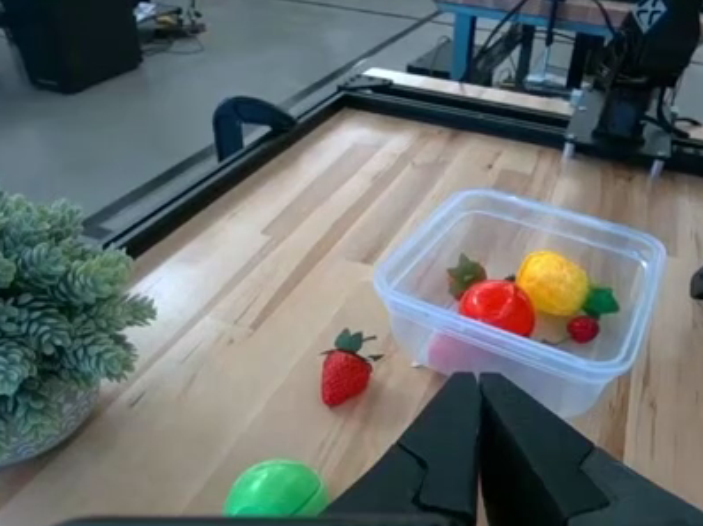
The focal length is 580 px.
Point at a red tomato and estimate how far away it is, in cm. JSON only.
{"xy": [494, 303], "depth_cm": 39.1}
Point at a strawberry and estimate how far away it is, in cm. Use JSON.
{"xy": [346, 376], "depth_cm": 36.5}
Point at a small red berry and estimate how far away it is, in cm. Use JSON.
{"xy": [581, 324], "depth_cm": 42.4}
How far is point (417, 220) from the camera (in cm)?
56.2
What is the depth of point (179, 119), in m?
2.886
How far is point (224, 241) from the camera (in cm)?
50.6
